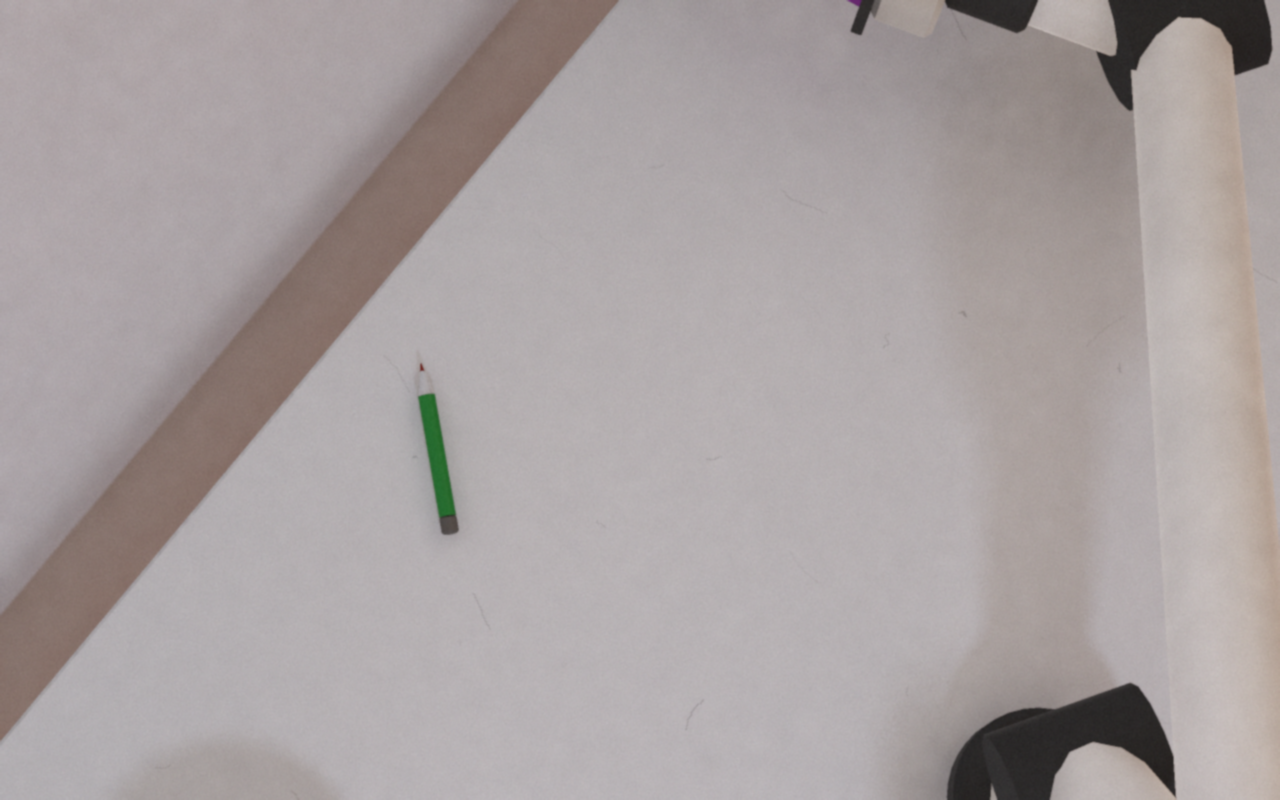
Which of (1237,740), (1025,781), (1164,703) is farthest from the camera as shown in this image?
(1164,703)

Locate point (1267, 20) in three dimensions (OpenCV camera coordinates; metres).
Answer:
(0.302, -0.183, 1.414)

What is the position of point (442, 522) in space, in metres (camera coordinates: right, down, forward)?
(-0.099, 0.061, 1.464)

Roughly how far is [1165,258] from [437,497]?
38.6 centimetres

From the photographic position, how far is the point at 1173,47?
139.7cm

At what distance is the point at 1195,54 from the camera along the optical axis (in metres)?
1.39

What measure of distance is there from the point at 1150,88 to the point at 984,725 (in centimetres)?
32.4

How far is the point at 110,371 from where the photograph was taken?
1372 mm

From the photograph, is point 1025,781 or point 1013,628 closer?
point 1025,781

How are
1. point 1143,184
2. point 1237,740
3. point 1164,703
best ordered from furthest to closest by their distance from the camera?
point 1164,703
point 1143,184
point 1237,740

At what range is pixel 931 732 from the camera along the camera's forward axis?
1454mm

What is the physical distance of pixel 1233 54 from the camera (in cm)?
142.0

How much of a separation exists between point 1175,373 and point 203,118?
0.43 m

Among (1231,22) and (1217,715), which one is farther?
(1231,22)

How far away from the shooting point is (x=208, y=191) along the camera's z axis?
131.3 centimetres

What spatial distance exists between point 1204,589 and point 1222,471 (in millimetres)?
61

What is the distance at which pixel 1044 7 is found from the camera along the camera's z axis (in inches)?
56.11

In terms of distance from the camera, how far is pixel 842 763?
1.45 metres

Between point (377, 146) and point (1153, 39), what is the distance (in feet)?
1.31

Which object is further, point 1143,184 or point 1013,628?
point 1013,628

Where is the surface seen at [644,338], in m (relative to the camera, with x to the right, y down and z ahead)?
(0.002, -0.031, 1.490)

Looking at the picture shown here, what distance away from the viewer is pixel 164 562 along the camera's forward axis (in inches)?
57.74

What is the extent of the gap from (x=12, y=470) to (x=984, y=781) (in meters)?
0.48
